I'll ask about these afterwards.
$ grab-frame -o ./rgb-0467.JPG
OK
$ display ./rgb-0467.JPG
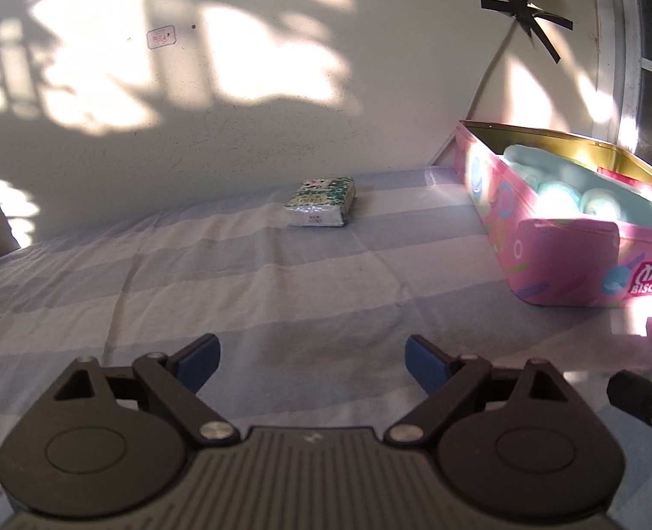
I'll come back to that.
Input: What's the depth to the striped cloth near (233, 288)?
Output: 8.9in.
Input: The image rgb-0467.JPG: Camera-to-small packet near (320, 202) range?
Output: 11.0in.
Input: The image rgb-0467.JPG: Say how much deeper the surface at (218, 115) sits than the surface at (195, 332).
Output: 5.4in.
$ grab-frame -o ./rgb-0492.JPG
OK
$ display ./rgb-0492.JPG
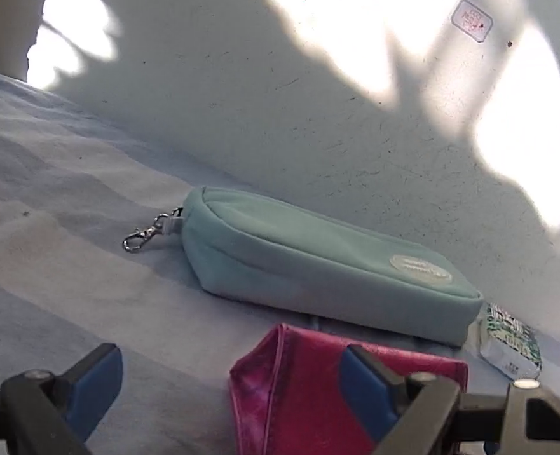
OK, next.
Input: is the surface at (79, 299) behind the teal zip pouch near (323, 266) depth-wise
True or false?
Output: False.
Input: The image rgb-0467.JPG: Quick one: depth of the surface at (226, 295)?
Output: 8.6in.
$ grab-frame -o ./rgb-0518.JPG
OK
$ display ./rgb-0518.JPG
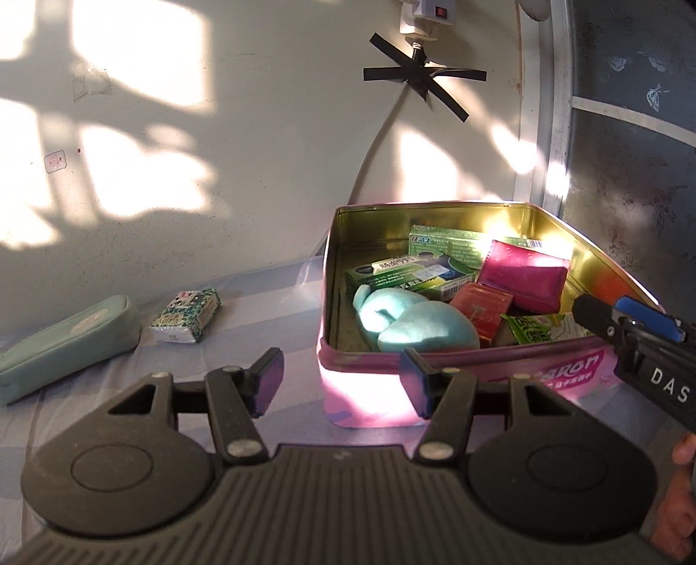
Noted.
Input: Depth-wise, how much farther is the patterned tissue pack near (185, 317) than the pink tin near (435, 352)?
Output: 4.6in.
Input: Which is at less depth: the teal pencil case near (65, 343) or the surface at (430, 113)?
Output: The teal pencil case near (65, 343).
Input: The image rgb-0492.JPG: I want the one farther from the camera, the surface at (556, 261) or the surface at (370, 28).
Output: The surface at (556, 261).
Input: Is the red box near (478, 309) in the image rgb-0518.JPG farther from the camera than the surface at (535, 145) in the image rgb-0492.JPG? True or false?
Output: False.
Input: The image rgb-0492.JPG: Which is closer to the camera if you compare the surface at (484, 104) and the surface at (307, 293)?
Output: The surface at (307, 293).
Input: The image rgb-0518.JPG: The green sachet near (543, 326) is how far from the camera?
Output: 9.5in.
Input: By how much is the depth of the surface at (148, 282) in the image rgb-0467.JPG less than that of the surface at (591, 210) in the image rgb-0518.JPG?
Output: 8.6in.
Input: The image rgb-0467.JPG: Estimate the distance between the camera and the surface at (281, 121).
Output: 13.8in.
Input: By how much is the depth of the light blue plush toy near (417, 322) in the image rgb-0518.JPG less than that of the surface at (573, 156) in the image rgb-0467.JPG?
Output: 6.8in.
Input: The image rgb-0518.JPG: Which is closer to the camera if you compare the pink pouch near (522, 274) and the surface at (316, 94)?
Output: The pink pouch near (522, 274).
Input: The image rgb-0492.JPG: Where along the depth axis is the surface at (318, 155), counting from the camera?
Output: 15.7in.
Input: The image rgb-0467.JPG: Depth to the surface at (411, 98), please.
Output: 14.3in.
